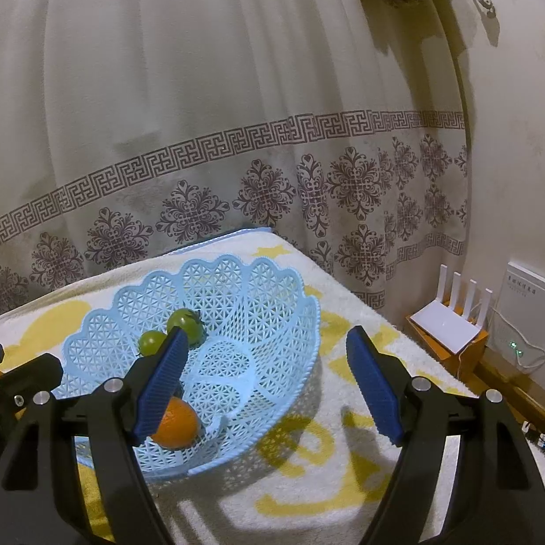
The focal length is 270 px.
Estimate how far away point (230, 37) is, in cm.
38.4
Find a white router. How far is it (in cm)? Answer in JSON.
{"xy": [452, 329], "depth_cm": 69.4}
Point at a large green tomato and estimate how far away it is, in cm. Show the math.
Location: (185, 319)
Edges: (170, 315), (203, 333)
Apparent size = √((203 - 170)² + (333 - 315)²) = 38 px
True size ≈ 3.3 cm
Distance from the camera = focal length × true size / apparent size = 270 × 3.3 / 38 = 23.4 cm
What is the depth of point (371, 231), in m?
0.529
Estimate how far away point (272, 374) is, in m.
0.180
